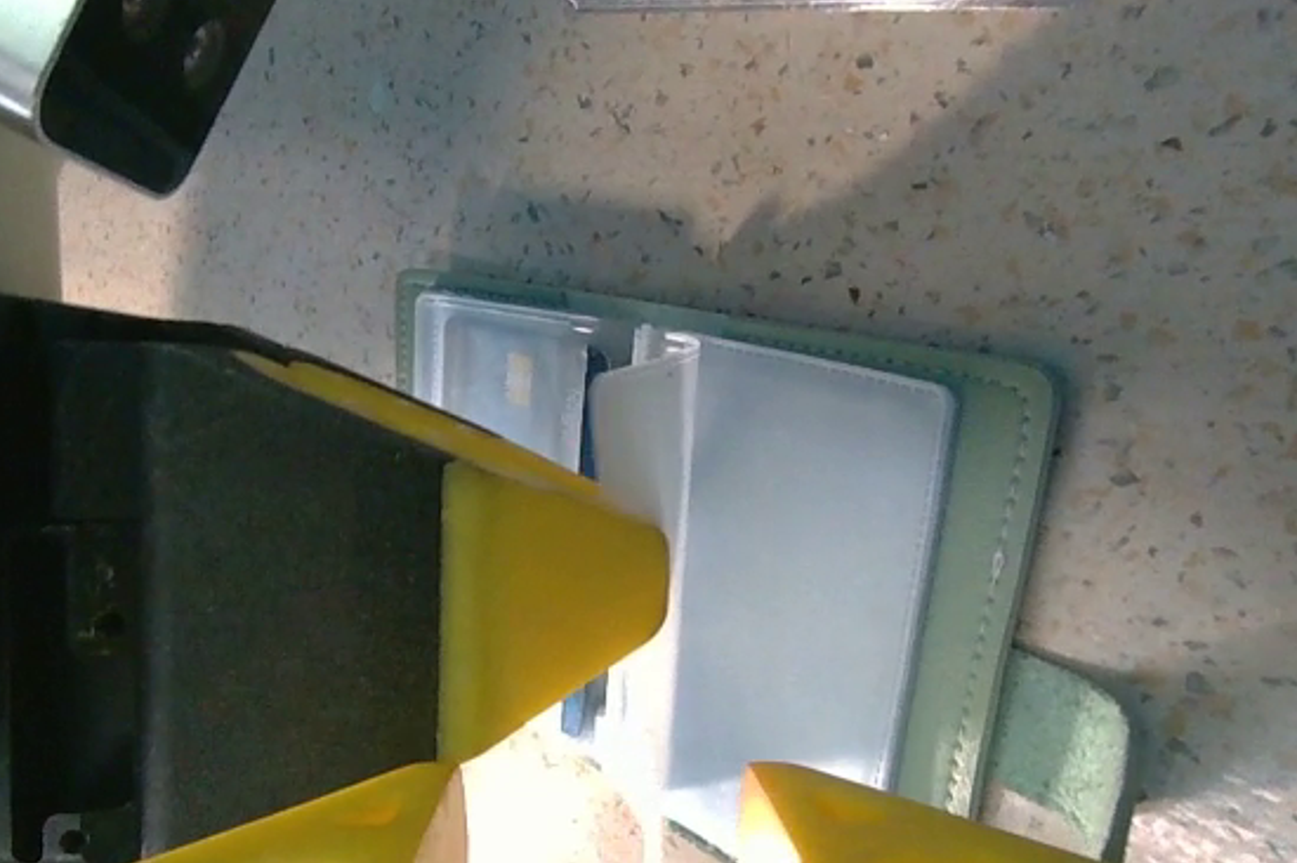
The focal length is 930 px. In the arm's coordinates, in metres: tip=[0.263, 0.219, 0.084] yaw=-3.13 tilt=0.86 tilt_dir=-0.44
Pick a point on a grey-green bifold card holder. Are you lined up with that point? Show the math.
Grey-green bifold card holder: pixel (1060, 729)
Where the gripper would land if lowered vertically: (924, 655)
Offset right in the image: about 0.018 m
Offset up in the image: about -0.009 m
Image right, in the arm's axes = (cos(yaw), sin(yaw)) = (cos(-3.13), sin(-3.13)) = (-1.000, -0.012)
Image up, in the arm's axes = (-sin(yaw), cos(yaw)) = (0.012, -1.000)
Move = offset right * image right + offset up * image up = 0.018 * (-1.000, -0.012) + (-0.009) * (0.012, -1.000) = (-0.018, 0.009) m
New position = tip + move = (0.263, 0.219) + (-0.018, 0.009) = (0.245, 0.228) m
Length of the move = sqrt((-0.018)^2 + 0.009^2) = 0.02012 m
Lined up (within 0.02 m)? 0.02012 >= 0.02, so no
